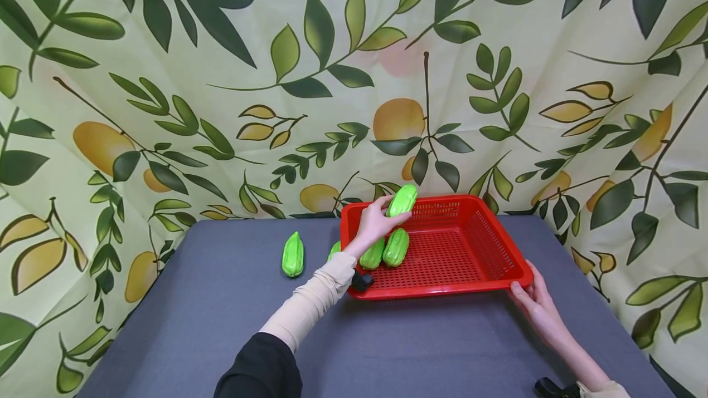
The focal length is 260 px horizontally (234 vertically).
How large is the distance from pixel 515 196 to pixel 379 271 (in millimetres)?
405

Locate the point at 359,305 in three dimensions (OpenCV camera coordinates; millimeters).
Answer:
(12, 256, 556)

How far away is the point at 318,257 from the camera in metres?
0.657

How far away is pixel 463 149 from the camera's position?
1.929 feet

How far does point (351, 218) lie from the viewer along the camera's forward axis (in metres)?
0.610

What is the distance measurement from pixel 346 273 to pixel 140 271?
0.460 m

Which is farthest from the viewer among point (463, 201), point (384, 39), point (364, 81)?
point (463, 201)

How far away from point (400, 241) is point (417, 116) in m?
0.316

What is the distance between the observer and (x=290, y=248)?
0.624 metres

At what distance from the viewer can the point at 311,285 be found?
38.8cm

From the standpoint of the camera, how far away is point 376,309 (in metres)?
0.548

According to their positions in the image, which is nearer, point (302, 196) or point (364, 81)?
point (364, 81)

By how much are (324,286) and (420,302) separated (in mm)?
262

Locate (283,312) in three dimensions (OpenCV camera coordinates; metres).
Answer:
(-0.097, 0.174, 0.356)

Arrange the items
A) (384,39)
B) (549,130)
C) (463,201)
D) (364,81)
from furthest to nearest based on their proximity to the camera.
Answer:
(463,201) → (549,130) → (364,81) → (384,39)

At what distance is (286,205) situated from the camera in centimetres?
72.8

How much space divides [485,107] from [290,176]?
17.92 inches

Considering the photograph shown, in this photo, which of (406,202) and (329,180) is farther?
(329,180)

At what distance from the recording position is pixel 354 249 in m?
0.435

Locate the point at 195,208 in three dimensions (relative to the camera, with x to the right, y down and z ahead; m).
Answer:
(-0.459, 0.030, 0.741)

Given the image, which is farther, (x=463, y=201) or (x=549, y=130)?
(x=463, y=201)

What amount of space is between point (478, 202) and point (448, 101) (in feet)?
0.925

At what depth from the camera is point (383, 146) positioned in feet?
1.824
